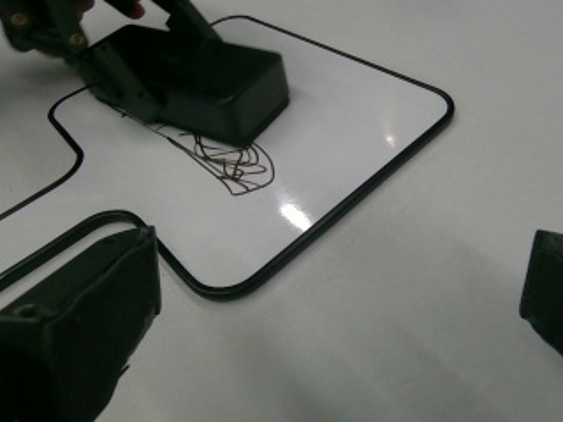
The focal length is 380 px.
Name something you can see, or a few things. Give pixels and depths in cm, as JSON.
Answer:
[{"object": "eraser", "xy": [210, 80], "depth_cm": 19.4}, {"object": "black scribble", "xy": [231, 162], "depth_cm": 19.3}]

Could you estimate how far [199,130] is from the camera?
207mm

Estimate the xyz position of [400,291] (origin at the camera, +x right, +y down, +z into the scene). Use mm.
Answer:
(44, 29, 138)

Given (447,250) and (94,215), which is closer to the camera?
(447,250)

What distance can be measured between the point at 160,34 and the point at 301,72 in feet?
0.29

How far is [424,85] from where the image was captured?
0.21m

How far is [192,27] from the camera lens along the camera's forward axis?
22.6cm

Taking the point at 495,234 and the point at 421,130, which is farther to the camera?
the point at 421,130

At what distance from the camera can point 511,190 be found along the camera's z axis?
15.7cm

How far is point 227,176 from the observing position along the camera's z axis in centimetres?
18.7

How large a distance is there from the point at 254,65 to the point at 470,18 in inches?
6.43

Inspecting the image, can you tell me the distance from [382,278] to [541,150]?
100 millimetres

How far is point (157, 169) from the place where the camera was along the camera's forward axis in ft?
0.65

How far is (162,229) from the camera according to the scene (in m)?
0.17

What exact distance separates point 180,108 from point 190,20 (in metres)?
0.06

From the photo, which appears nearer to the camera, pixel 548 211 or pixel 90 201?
pixel 548 211

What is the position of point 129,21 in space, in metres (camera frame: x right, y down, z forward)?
(-0.132, -0.165, 0.338)

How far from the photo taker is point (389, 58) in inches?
9.28
